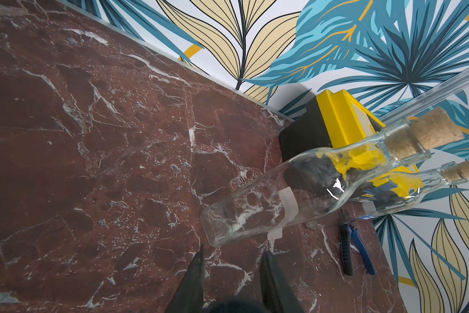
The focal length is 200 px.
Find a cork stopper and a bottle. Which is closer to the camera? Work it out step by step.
Cork stopper: pixel (432, 131), depth ~ 12.4 cm
Bottle: pixel (308, 186), depth ~ 17.2 cm
Compare the depths: 12.4 < 17.2
Answer: cork stopper
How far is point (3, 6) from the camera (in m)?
0.26
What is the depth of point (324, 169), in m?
0.17
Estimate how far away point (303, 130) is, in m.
0.45
